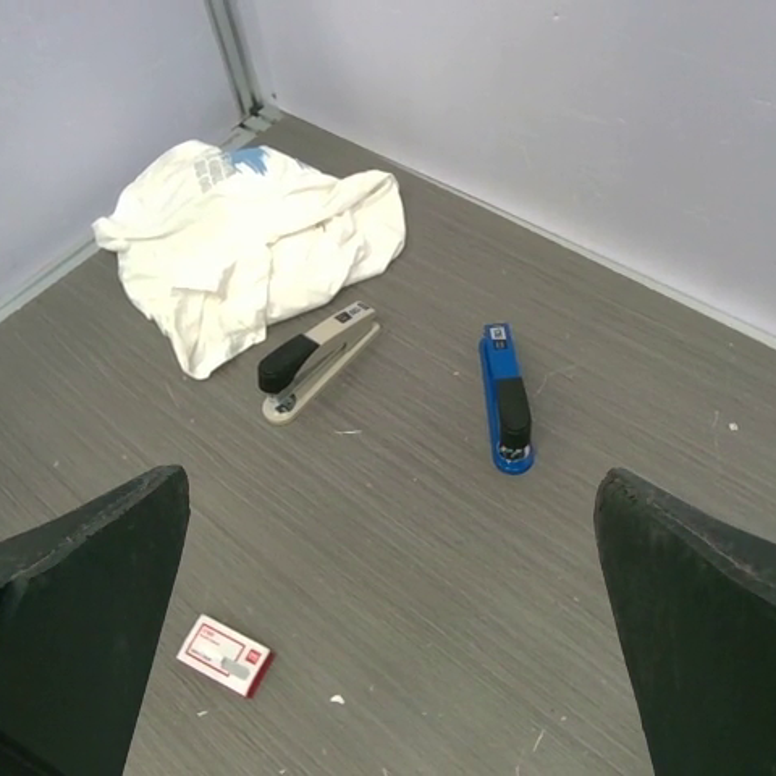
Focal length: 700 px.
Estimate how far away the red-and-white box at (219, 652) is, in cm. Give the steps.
Physical size ≈ 7.2 cm
Edge pixels: (187, 635), (263, 676)
Size in pixels = √((263 - 187)² + (676 - 635)²) = 86 px
Distance = focal length × physical size / size in pixels = 700 × 7.2 / 86 = 58.6 cm
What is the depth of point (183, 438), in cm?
69.0
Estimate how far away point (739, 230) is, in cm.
65.6
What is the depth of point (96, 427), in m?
0.707
